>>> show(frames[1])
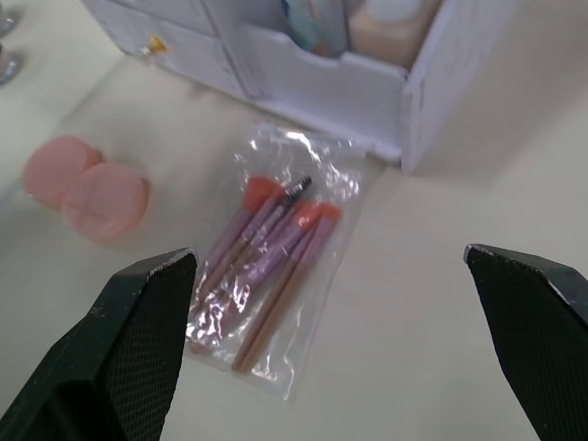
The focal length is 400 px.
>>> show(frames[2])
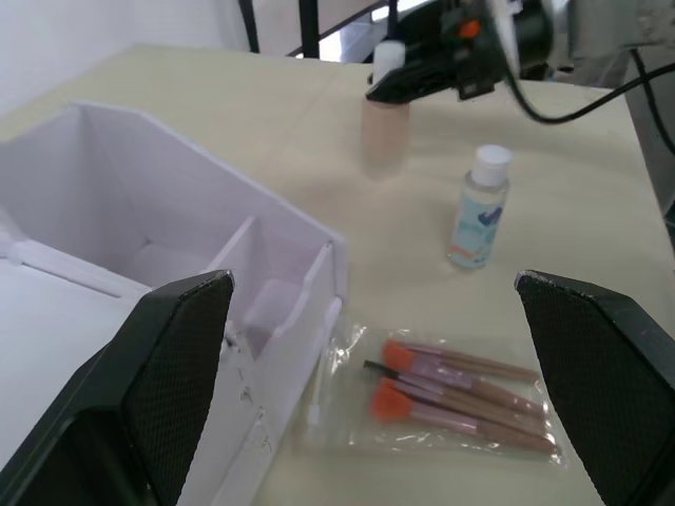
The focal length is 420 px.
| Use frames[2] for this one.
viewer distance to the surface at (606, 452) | 0.07 m |
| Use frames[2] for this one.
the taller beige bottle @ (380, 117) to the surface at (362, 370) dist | 0.21 m |
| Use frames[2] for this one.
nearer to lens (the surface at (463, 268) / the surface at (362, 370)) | the surface at (362, 370) |
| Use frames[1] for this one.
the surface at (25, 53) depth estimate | 0.38 m |
